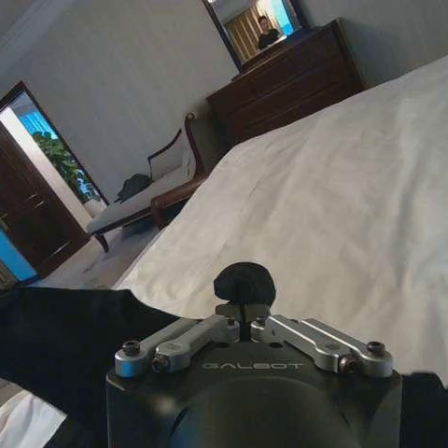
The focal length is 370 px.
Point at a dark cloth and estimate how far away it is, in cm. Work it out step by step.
Pixel: (271, 36)
Opposite edges: (257, 45), (277, 31)
Span in pixels = sqrt((277 - 257)^2 + (45 - 31)^2) = 24 px
Physical span: about 19.8 cm
Depth = focal length * physical span / span in pixels = 370 * 19.8 / 24 = 305.2 cm
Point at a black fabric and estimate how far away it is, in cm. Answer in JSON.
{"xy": [138, 182], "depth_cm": 409.1}
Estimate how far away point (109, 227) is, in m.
3.89
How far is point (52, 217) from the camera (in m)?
4.97
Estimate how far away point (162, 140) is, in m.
3.99
